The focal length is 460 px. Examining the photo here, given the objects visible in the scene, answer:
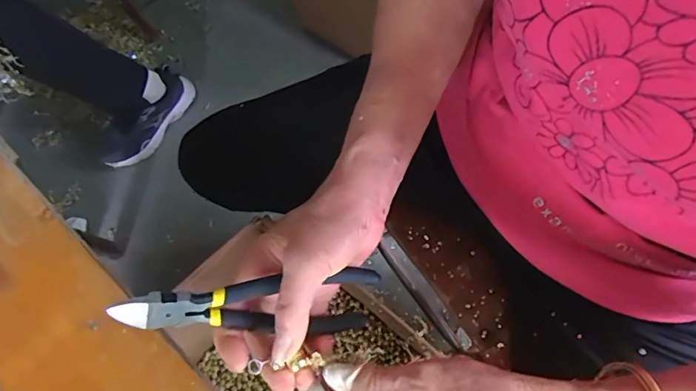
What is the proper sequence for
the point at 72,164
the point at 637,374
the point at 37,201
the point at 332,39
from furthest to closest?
the point at 332,39, the point at 72,164, the point at 37,201, the point at 637,374

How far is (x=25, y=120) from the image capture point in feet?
3.445

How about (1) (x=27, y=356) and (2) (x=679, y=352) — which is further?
(2) (x=679, y=352)

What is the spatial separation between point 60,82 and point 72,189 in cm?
28.6

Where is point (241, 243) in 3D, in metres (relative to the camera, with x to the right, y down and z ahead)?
(-0.154, 0.069, 0.662)

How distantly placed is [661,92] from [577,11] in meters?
0.049

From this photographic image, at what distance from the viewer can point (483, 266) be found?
0.523 m

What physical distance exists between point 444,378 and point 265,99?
413 millimetres

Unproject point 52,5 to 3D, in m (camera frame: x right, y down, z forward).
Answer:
(-0.743, -0.478, 1.155)

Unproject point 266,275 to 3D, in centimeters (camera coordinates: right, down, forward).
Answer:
(-4.8, 4.8, 27.3)

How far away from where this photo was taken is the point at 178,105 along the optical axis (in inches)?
40.80

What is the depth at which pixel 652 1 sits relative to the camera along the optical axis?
0.178 m

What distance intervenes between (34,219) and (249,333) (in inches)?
9.55

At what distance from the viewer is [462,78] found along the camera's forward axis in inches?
15.23

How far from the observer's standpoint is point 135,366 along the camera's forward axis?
0.349 m

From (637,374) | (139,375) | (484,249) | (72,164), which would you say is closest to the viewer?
(637,374)

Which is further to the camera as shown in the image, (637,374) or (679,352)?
(679,352)

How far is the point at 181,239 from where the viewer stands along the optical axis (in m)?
0.976

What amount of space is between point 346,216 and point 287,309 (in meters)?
0.062

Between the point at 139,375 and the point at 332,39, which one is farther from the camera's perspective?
the point at 332,39

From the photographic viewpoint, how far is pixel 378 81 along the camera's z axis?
0.316m

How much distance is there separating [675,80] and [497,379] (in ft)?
0.546

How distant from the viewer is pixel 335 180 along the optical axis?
27.7 cm
